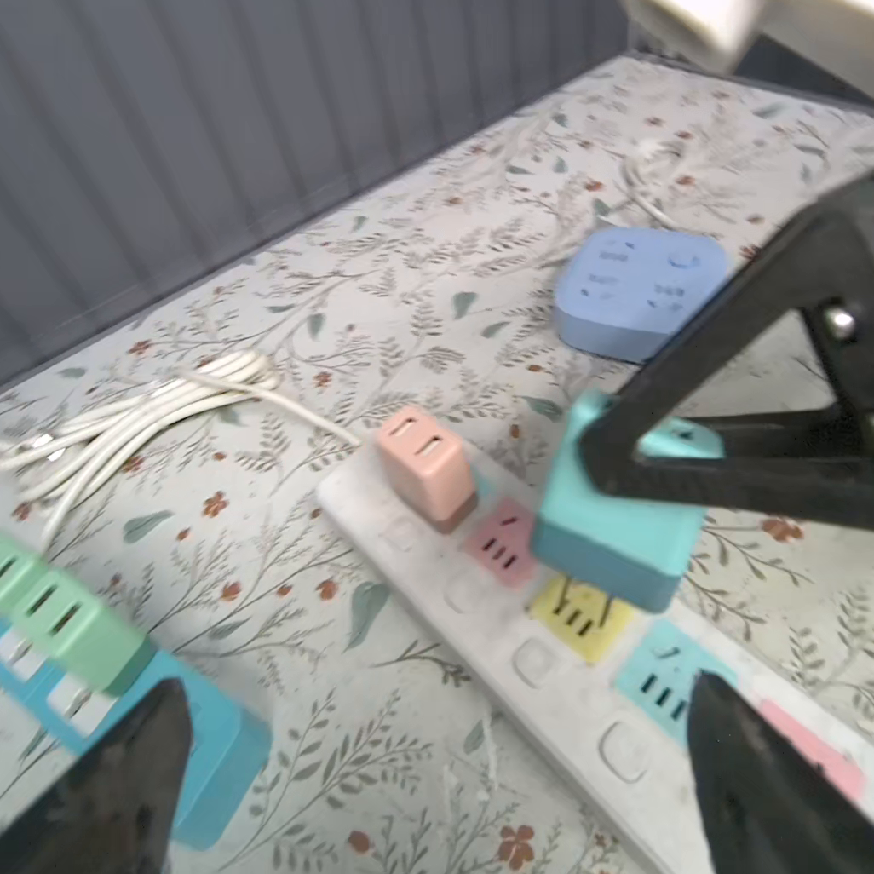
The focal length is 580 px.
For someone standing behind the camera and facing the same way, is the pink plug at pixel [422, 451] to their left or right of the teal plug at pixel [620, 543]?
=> Left
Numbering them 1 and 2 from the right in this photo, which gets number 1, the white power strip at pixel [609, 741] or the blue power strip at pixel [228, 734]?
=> The white power strip
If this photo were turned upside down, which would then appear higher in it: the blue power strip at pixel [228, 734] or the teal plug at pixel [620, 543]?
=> The blue power strip
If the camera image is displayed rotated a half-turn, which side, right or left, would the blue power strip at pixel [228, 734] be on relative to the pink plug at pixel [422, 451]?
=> Right
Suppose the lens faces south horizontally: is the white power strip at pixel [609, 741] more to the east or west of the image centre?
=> West
